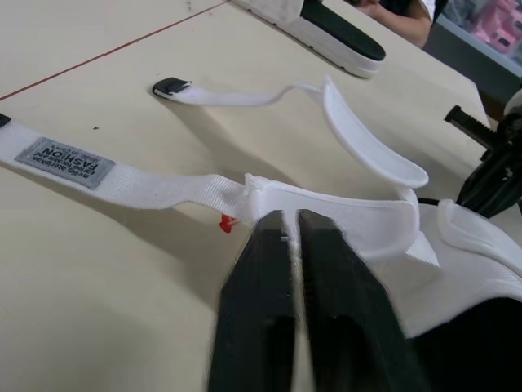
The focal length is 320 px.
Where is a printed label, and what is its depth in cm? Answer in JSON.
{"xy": [68, 162], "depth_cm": 14.2}
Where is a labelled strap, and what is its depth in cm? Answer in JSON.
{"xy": [397, 171], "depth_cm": 16.0}
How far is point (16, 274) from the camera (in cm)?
11.1
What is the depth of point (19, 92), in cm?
15.8
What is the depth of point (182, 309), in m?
0.126
